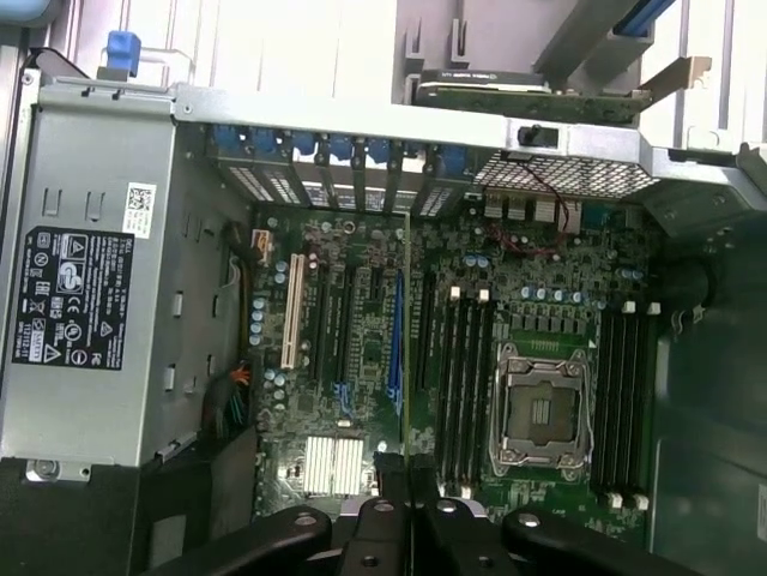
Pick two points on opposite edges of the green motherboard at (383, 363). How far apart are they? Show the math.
True span ~ 26.6 cm
Edge pixels: (258, 358), (598, 373)
Span in the image = sqrt((598 - 258)**2 + (373 - 358)**2) = 340 px
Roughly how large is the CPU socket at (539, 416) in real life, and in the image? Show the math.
True span ~ 8.2 cm
Edge pixels: (539, 359), (539, 466)
Span in the image = 466 - 359 = 107 px
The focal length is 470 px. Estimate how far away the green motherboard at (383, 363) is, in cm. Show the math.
Depth = focal length * true span / span in the image = 470 * 26.6 / 340 = 36.8 cm
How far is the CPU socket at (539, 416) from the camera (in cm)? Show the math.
Depth = focal length * true span / span in the image = 470 * 8.2 / 107 = 36.0 cm
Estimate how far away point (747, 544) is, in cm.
27.5
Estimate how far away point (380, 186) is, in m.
0.297
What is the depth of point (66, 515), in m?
0.212
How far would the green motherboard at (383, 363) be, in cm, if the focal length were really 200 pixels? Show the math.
Depth = focal length * true span / span in the image = 200 * 26.6 / 340 = 15.6 cm
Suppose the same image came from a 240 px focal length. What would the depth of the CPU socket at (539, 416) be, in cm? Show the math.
Depth = focal length * true span / span in the image = 240 * 8.2 / 107 = 18.4 cm
